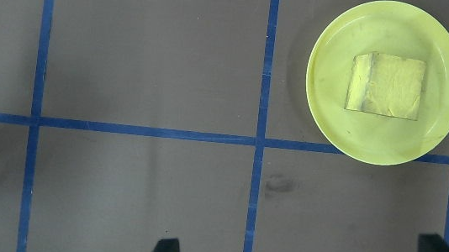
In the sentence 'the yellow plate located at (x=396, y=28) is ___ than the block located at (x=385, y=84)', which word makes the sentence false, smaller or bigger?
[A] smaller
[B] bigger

A

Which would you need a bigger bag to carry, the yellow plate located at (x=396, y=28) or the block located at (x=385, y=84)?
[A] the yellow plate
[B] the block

A

